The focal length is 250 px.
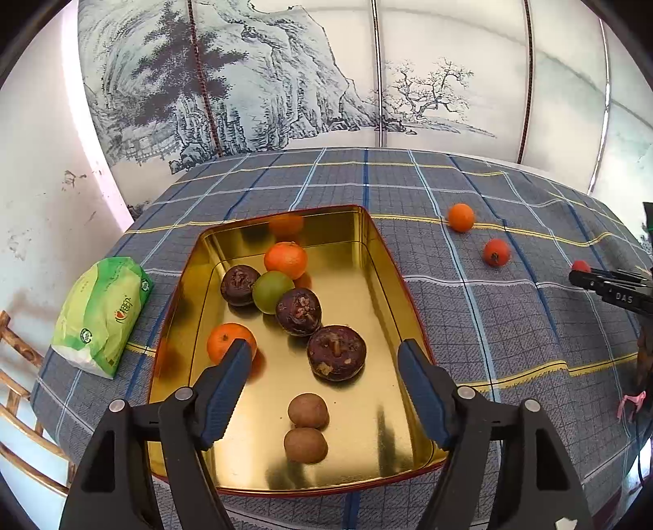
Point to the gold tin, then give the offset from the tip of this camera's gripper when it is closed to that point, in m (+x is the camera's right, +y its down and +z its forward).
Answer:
(380,261), offset (0.048, -0.048, 0.085)

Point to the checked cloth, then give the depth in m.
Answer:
[510, 326], 0.181 m

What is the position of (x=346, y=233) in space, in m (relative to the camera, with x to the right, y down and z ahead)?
(0.023, -0.047, 0.267)

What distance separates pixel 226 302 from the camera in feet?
0.773

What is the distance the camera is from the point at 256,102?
0.566 m

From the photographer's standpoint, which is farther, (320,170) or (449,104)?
(449,104)

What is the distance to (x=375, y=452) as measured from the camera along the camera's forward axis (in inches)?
5.26

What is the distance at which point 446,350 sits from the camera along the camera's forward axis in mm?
179

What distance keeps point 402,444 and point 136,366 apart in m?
0.242

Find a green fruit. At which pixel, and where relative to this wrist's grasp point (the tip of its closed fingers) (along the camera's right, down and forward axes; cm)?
(272, 292), offset (-4.2, -2.3, 6.9)

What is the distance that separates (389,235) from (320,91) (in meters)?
0.539

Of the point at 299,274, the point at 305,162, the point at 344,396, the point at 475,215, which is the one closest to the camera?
the point at 344,396

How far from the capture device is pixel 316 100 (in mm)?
572

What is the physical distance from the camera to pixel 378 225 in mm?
303

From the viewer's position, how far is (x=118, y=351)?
180 mm

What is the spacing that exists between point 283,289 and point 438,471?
182mm

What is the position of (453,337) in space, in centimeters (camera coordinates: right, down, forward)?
(10.8, 5.1, 18.6)

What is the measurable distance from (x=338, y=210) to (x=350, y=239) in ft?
0.128

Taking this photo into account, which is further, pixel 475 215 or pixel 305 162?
pixel 305 162

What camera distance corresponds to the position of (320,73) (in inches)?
20.25
